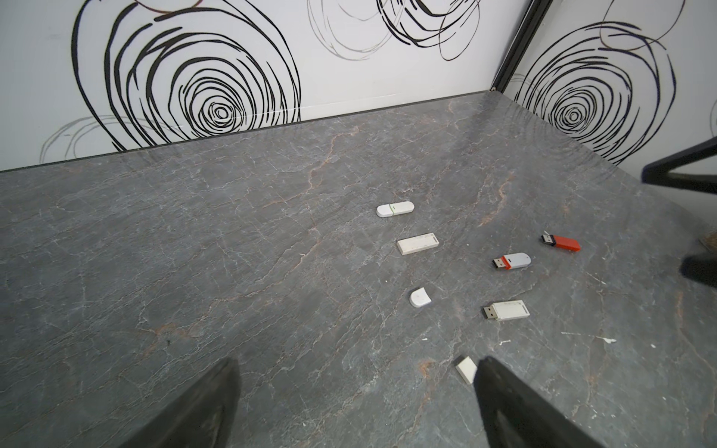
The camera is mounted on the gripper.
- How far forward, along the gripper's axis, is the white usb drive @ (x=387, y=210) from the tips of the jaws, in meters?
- Estimated 0.272 meters.
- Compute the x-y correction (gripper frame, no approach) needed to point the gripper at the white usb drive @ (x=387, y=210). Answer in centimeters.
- It's 4.5 centimeters to the right and 5.7 centimeters down in the gripper's frame.
